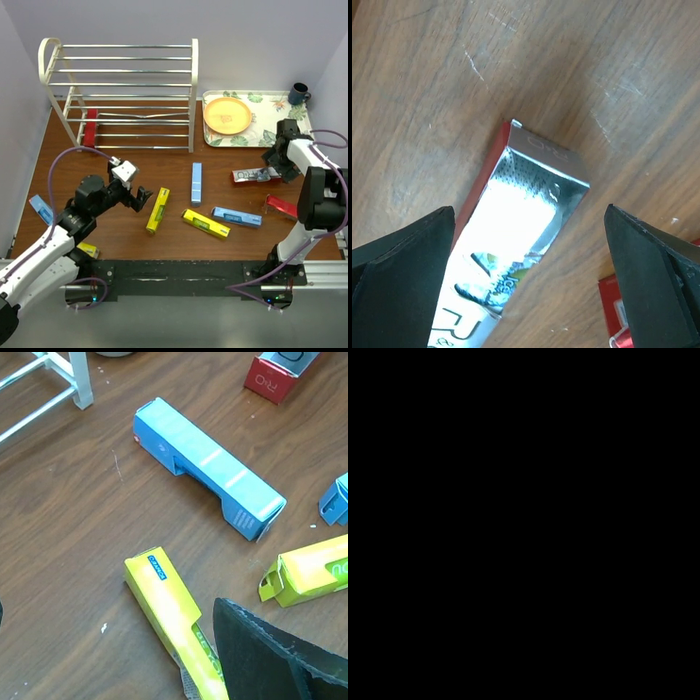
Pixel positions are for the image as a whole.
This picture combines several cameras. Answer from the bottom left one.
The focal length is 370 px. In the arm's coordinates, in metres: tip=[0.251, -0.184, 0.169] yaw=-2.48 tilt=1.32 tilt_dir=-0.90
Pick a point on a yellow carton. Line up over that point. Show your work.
Yellow carton: at (181, 646)
Spot straight below the gripper: (120, 668)
Offset right in the picture ≈ 0.043 m
Offset up in the picture ≈ 0.007 m
Picture right, in the arm's axes = (cos(yaw), sin(yaw)) = (cos(-2.48), sin(-2.48)) = (-0.789, -0.614)
Picture up, in the arm's axes = (-sin(yaw), cos(yaw)) = (0.614, -0.789)
Move = offset right × picture right + offset up × picture up = 0.043 × (-0.789, -0.614) + 0.007 × (0.614, -0.789) = (-0.030, -0.032) m
Goal = tip + move = (0.251, -0.184) + (-0.030, -0.032) = (0.221, -0.216) m
Distance to move = √((-0.030)² + (-0.032)²) = 0.044 m
Lined up before the move (within 0.02 m)? 0.044 ≥ 0.02, so no
